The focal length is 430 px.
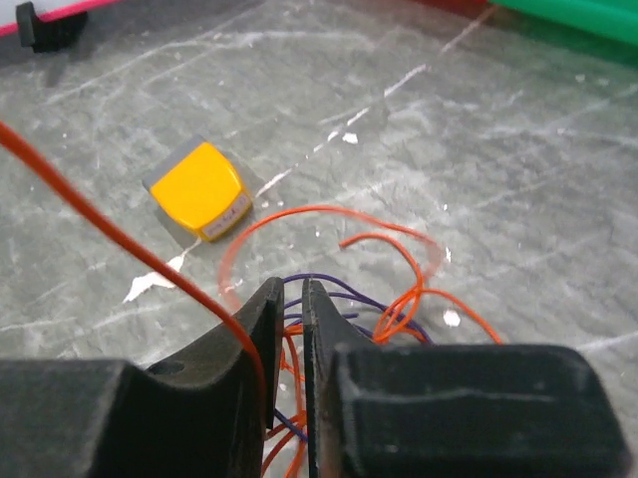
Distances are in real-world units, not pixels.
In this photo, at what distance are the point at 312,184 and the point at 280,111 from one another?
0.198 ft

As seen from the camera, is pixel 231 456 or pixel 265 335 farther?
pixel 265 335

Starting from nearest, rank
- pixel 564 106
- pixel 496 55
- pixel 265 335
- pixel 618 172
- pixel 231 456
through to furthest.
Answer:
pixel 231 456
pixel 265 335
pixel 618 172
pixel 564 106
pixel 496 55

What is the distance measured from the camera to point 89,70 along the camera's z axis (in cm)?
33.0

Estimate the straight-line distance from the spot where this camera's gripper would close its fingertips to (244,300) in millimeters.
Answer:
72

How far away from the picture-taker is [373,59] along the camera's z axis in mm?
264

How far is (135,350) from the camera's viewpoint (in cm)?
21.6

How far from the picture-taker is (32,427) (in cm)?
3.0

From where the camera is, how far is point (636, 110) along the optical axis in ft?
0.690

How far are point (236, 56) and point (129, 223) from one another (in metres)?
0.136

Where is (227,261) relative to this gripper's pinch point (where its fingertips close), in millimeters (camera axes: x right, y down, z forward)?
(-39, -6, 77)

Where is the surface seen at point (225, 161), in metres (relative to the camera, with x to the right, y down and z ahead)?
(-0.050, -0.041, 0.229)

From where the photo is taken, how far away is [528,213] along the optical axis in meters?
0.201

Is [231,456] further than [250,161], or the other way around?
[250,161]

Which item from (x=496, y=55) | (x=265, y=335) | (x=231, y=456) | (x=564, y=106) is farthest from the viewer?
(x=496, y=55)

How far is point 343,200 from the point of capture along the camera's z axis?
0.741 feet

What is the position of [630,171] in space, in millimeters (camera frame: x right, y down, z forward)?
(141, -31, 198)

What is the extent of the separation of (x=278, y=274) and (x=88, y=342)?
4.28 inches

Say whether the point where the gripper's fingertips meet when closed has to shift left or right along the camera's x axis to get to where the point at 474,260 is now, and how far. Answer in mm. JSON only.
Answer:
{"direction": "right", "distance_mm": 79}

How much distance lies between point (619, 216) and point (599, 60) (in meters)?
0.093

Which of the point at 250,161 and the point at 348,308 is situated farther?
the point at 250,161

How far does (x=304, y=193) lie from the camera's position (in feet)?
0.765

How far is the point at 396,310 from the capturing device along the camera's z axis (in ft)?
0.636

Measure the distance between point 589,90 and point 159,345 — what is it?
25.3 centimetres

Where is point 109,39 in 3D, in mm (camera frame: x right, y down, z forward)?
(-169, -161, 341)

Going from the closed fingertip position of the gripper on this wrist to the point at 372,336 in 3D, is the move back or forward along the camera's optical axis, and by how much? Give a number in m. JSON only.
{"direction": "forward", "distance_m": 0.044}

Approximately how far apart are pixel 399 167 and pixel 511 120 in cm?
6.2
